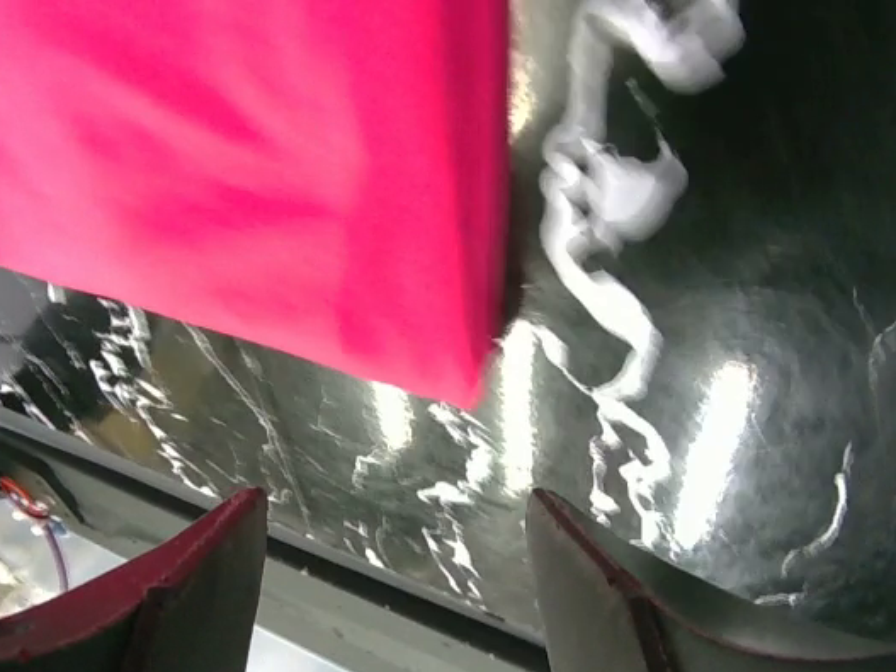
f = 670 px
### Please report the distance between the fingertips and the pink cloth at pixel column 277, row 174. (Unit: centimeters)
About 8.0 cm.

